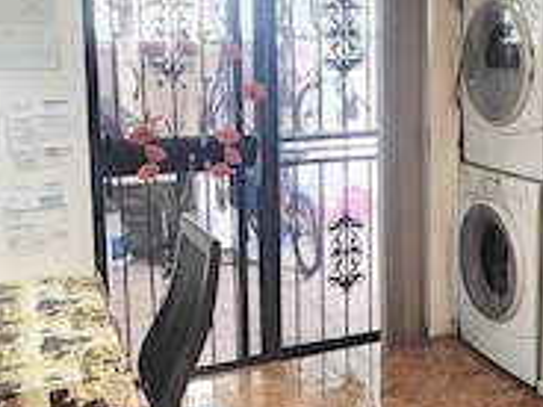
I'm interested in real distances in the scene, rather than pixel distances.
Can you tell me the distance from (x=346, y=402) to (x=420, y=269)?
2.44 ft

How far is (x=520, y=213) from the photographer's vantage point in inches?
123

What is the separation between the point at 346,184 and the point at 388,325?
68 centimetres

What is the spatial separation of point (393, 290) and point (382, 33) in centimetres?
116

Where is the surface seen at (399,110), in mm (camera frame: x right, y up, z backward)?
(570, 405, -3492)

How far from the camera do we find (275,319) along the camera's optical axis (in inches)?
147

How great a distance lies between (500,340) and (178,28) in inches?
72.7

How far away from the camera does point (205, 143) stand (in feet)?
11.4

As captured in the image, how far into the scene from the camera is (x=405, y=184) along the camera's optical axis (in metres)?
3.58

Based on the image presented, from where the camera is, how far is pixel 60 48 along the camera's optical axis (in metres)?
3.19

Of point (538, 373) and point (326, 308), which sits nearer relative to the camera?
point (538, 373)

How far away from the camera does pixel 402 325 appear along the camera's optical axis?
3743mm

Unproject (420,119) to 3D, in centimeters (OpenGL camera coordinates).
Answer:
(67, 37, -354)

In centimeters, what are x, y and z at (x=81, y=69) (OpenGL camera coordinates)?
(-66, 50, -323)

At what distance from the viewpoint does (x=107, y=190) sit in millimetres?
3424

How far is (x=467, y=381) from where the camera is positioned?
11.0 feet

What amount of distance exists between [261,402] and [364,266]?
83 centimetres

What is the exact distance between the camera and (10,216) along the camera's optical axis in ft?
10.7

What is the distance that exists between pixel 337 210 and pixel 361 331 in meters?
0.61
